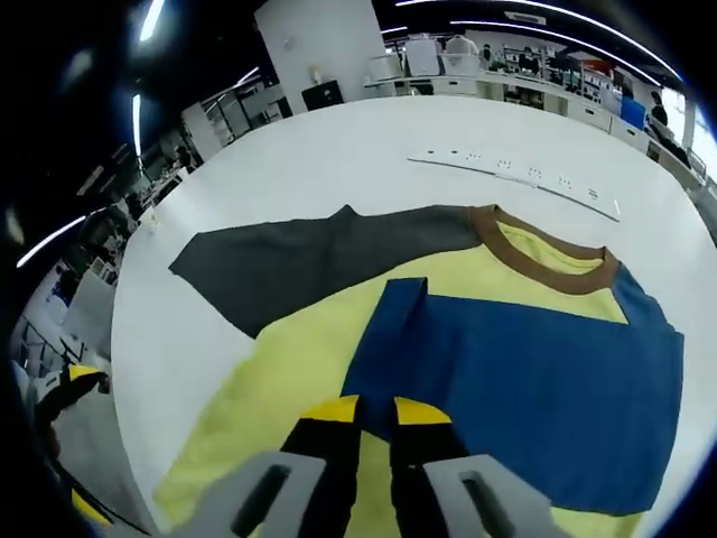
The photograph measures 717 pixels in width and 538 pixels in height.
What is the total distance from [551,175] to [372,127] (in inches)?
14.81

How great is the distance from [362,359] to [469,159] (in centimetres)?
27.9

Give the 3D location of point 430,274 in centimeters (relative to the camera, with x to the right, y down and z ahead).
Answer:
(4.1, -1.0, 16.2)

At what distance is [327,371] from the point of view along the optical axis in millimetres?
135

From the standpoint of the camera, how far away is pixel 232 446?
0.115 metres

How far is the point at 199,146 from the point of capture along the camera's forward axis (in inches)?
143.21

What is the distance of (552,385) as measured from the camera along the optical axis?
9.5cm

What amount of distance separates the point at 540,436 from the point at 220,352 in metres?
0.239

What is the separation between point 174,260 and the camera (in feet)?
1.026

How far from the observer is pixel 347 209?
0.758 ft

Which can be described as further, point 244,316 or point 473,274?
point 244,316

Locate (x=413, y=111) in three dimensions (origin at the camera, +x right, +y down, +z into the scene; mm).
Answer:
(105, -442, 465)

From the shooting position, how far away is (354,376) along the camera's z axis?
12.6 centimetres

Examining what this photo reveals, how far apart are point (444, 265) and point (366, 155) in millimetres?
258

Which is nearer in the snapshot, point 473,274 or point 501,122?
point 473,274

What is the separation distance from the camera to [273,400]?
13.0cm

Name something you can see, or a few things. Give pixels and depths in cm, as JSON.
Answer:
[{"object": "grey sleeve", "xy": [314, 262], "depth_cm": 19.8}, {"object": "white strip", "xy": [514, 174], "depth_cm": 22.2}, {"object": "blue sleeve", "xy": [525, 381], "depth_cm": 10.2}, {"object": "yellow chest", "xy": [291, 359], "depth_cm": 14.4}, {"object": "brown collar", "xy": [549, 268], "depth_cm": 13.9}]

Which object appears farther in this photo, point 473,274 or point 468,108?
point 468,108
